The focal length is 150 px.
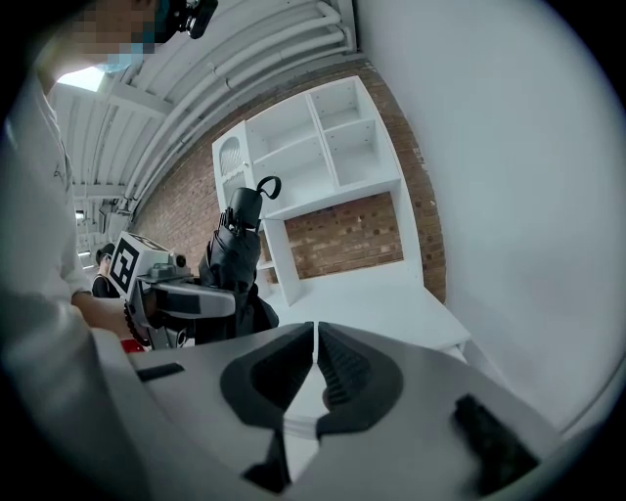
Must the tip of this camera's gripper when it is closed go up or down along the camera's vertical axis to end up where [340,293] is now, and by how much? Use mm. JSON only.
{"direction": "down", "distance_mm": 194}

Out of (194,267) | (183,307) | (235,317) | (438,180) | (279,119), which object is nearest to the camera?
(183,307)

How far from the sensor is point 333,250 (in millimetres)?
1014

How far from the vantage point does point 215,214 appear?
124.9 cm

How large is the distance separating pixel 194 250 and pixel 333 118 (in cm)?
184.9

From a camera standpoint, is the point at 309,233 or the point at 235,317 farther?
the point at 309,233

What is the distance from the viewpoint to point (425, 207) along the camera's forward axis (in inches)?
32.24

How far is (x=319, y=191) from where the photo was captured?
2.955ft

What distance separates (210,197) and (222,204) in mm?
668

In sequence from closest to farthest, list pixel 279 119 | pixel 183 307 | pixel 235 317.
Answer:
pixel 183 307 → pixel 235 317 → pixel 279 119

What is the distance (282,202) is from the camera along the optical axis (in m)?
0.972

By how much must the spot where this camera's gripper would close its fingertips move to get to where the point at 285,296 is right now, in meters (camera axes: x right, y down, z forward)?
(-0.160, 0.213, 0.685)

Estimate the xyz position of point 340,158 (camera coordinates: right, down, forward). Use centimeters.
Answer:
(16.0, -57.0, 83.2)

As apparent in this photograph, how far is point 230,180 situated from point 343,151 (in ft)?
2.385

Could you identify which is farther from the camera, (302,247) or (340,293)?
(302,247)

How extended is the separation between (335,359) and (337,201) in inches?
31.25

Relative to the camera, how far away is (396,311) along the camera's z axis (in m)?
0.496

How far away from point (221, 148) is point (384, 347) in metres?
1.200

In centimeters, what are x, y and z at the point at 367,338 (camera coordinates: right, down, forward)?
(3.0, 5.2, 7.6)

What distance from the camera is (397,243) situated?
89.5 cm

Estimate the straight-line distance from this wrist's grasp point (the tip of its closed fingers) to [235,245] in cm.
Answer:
11.8

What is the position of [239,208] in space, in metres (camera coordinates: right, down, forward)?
(-0.095, -0.050, 0.170)

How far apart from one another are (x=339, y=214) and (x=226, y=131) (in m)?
1.422

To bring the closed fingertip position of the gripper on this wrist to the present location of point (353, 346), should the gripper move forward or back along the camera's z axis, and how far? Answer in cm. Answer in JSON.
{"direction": "back", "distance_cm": 3.9}

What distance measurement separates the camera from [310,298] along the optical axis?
2.763ft

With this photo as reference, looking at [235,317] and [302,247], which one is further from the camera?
[302,247]

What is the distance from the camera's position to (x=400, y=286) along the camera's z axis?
26.46 inches
